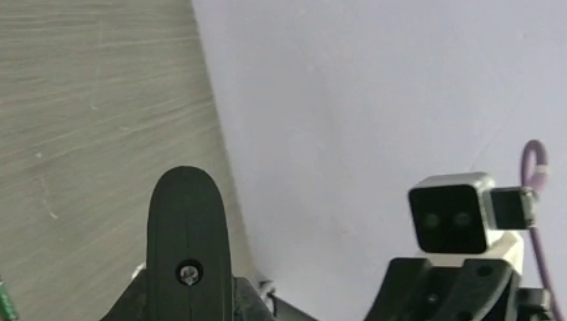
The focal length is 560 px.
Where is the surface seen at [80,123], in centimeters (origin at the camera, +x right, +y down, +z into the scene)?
(-18.8, -3.5, 50.4)

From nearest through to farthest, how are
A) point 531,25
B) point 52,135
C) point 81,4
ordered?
point 52,135, point 81,4, point 531,25

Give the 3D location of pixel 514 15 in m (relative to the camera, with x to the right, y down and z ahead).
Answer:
(0.263, -0.166, 0.717)

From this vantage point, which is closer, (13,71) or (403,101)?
(13,71)

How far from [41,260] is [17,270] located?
0.027 metres

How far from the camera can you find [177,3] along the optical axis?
738 mm

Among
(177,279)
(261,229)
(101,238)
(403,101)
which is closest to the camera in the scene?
(177,279)

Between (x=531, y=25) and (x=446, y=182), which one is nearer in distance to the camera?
(x=446, y=182)

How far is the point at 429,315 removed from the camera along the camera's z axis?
291mm

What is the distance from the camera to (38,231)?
0.428m

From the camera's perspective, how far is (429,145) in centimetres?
77.1

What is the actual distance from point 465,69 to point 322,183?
9.11 inches

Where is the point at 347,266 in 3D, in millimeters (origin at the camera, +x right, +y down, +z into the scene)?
(90, 157, 834)

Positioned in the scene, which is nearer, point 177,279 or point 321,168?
point 177,279

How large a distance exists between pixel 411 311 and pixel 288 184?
0.546 meters

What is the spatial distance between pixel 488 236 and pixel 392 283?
0.061m

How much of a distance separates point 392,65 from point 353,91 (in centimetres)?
5.8

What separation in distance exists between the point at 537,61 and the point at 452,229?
1.521 ft

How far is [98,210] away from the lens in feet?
1.660

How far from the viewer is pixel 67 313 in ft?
1.446

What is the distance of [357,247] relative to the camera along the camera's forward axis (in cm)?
82.4

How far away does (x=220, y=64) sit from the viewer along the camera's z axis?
31.95 inches

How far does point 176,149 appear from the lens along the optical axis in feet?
2.190
